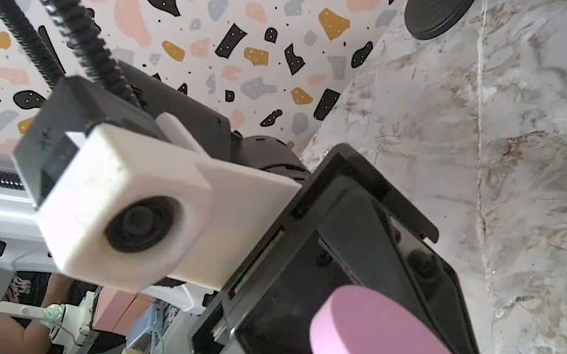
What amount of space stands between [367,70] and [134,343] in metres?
0.732

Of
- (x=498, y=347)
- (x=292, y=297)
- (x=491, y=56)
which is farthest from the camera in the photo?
(x=491, y=56)

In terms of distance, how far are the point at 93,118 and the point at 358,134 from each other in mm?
531

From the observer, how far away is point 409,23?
0.596m

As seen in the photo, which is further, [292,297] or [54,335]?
[54,335]

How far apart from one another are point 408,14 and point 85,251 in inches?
23.43

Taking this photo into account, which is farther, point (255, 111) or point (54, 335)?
point (54, 335)

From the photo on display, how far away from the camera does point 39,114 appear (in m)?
0.124

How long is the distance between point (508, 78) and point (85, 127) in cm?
44.3

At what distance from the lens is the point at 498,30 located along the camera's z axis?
477mm

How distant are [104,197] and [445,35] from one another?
1.782ft

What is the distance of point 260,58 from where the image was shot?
72.2cm

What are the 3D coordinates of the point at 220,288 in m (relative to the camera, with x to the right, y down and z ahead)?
(-0.025, 0.043, 0.174)

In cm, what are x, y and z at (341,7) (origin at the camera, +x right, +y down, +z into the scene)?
(9.8, -25.6, 71.2)

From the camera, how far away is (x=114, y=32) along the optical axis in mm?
662

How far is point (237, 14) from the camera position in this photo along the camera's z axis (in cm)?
68.5

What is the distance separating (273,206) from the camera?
166 millimetres

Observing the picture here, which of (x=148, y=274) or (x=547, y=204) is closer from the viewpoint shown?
(x=148, y=274)

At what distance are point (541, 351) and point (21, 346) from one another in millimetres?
1638

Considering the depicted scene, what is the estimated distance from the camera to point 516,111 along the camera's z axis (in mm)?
415

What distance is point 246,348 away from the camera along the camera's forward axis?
146mm

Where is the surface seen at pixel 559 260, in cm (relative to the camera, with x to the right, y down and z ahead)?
(22.6, 6.4, 32.3)

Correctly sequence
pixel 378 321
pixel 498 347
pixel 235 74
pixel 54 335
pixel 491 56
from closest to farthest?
pixel 378 321 < pixel 498 347 < pixel 491 56 < pixel 235 74 < pixel 54 335
